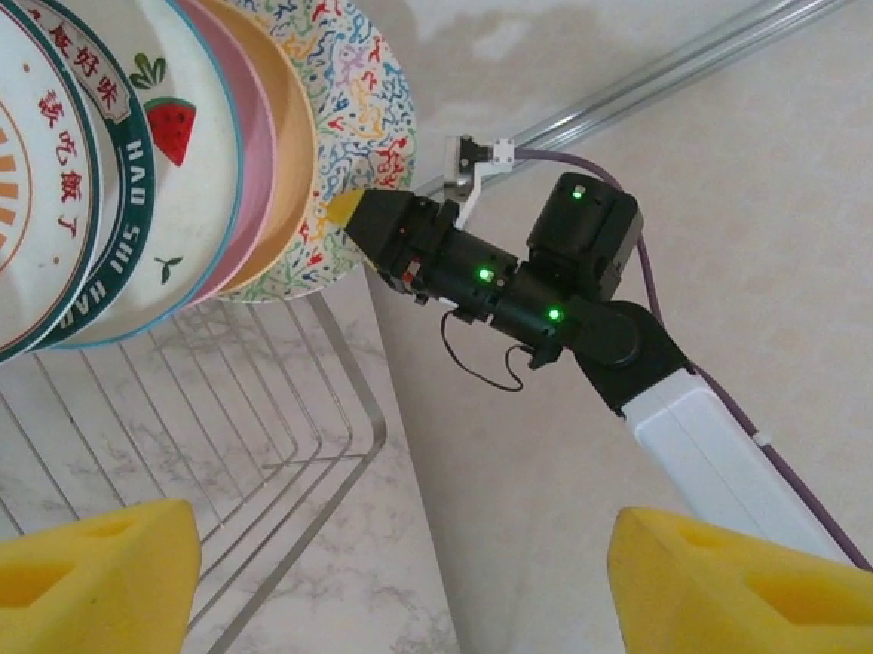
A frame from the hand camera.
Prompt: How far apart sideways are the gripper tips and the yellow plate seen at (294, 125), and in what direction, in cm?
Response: Left 7cm

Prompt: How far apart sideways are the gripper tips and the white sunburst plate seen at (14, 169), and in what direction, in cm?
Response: Left 18cm

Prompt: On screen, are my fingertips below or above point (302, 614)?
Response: Above

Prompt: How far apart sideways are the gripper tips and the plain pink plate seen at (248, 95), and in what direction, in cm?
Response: Left 9cm

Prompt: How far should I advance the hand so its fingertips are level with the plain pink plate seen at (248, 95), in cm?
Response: 27cm

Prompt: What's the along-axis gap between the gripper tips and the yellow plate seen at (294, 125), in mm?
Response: 317mm

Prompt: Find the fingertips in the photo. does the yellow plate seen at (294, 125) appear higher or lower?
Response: Higher

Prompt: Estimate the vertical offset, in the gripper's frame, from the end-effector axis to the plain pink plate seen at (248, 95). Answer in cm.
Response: Up 4cm

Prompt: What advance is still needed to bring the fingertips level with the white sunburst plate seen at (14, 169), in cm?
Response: 19cm

